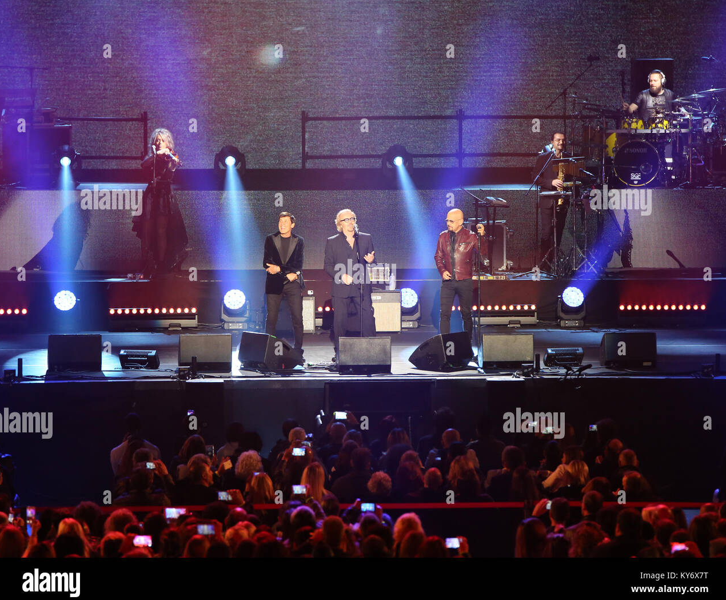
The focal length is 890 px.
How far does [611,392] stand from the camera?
813cm

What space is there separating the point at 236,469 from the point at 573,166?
745 centimetres

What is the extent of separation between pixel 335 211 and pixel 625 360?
21.1ft

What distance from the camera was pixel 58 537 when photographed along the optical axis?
440cm

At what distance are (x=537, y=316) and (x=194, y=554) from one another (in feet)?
25.7

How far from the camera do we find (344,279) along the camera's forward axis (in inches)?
334

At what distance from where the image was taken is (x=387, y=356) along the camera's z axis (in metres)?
8.31

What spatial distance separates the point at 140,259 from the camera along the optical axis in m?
13.9

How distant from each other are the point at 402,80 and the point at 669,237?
489 cm

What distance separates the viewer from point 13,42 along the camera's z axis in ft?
45.1

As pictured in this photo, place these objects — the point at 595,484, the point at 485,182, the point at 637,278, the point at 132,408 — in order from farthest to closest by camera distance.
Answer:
the point at 485,182
the point at 637,278
the point at 132,408
the point at 595,484

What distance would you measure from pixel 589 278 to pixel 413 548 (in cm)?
756

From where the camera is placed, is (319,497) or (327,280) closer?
(319,497)

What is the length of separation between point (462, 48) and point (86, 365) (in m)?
8.44

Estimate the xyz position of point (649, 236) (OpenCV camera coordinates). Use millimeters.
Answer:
(4521, -1003, 14037)

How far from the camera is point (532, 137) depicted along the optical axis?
1416 cm

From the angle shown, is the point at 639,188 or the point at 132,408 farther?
the point at 639,188

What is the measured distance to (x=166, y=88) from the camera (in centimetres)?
1388

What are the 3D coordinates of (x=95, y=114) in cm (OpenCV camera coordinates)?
(-416, -288, 1386)

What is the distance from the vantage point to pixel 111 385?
801 cm

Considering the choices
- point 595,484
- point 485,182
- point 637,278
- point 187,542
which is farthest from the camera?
point 485,182

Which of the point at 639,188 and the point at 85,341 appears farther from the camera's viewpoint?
the point at 639,188

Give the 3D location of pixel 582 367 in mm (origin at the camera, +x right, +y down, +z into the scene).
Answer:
(2017, 621, 8174)
